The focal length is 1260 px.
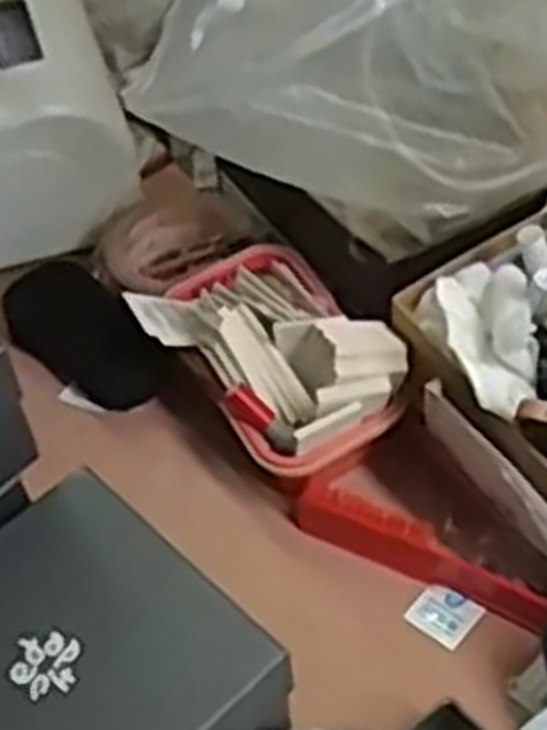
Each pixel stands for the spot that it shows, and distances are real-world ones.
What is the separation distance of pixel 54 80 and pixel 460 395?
1.189 feet

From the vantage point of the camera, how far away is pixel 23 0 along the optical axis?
2.838 feet

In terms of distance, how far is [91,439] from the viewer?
82.8 centimetres

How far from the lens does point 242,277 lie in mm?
783

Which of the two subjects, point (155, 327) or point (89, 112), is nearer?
point (155, 327)

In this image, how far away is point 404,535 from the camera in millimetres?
724

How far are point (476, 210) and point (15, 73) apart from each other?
324mm

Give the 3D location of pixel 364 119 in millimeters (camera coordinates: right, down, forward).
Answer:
(52, -138, 712)

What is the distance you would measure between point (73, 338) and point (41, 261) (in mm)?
70

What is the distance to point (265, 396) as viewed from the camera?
0.735 metres

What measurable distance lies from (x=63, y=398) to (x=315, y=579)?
0.699 feet

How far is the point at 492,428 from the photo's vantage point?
64.9 centimetres

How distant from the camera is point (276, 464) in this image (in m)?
0.724

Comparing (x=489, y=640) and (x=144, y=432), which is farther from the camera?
(x=144, y=432)

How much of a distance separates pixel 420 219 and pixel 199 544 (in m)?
0.241

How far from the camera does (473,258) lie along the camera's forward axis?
724 millimetres

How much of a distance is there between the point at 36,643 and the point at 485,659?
0.808ft

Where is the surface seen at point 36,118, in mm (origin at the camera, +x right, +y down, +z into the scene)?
(-152, -158, 819)

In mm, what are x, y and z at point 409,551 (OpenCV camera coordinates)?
(79, 108, 724)

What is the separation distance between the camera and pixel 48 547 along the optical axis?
25.54 inches

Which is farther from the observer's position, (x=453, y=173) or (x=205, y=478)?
(x=205, y=478)
